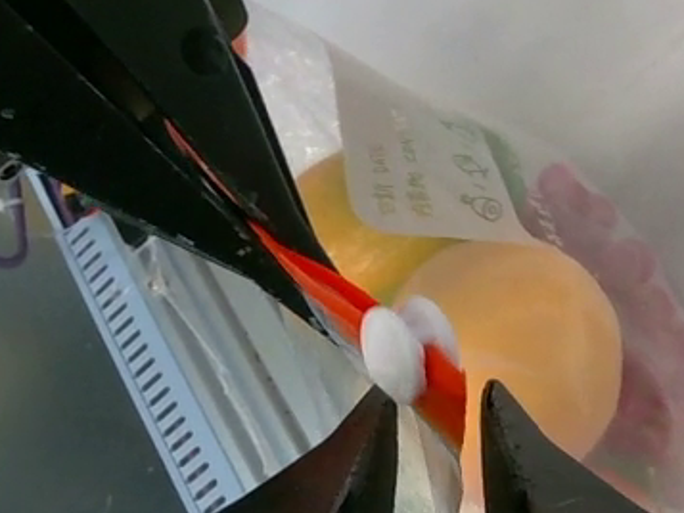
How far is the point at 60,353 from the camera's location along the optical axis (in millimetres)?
531

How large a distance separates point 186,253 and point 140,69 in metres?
0.351

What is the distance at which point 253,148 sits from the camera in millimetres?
163

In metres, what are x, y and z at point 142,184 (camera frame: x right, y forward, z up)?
(-0.039, 0.155, 0.014)

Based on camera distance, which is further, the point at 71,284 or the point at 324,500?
the point at 71,284

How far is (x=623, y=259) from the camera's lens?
33.8 centimetres

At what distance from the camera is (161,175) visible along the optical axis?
0.511 ft

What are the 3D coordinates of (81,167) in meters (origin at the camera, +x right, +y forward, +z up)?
(-0.048, 0.148, 0.016)

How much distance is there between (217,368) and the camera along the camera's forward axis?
46.0 centimetres

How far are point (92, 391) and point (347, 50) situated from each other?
0.893ft

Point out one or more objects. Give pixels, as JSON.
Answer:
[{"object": "zip-top bag", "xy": [585, 253]}, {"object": "label", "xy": [422, 157]}]

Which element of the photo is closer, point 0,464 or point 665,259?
point 665,259

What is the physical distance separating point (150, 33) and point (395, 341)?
0.229 feet

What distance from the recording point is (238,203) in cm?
16.6

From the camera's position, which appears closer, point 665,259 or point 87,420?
point 665,259

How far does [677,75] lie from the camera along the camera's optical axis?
0.355 m

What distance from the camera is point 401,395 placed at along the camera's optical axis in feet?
0.467

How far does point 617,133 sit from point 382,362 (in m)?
0.270
